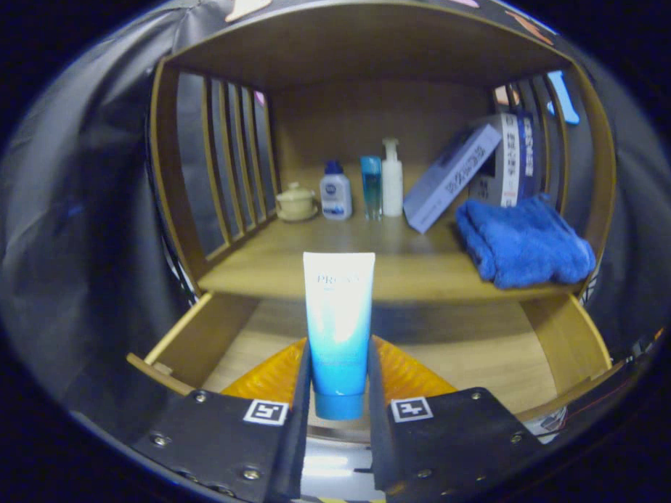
Which is further into the scene, the pulled-open wooden drawer or the small lidded pot?

The small lidded pot.

Estimate the white-to-blue tube's real width, not how big it looks in the image. Round it.

3 centimeters.

ok so the white-to-blue tube and the white-and-blue bottle located at (336,192), which one is further away from the camera in this shot

The white-and-blue bottle.

